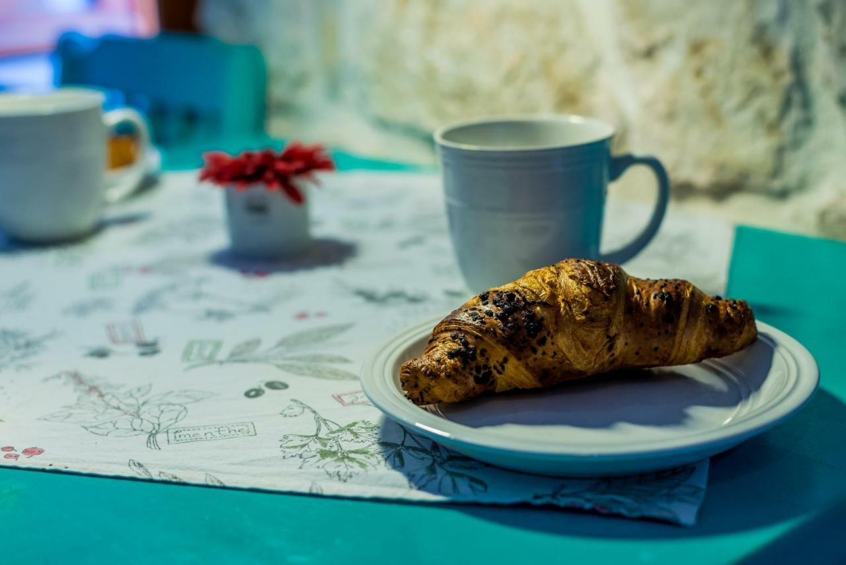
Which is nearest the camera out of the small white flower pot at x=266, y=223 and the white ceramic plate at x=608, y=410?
white ceramic plate
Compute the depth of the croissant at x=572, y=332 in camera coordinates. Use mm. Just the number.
574
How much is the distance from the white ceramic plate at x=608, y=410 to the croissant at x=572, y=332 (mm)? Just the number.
37
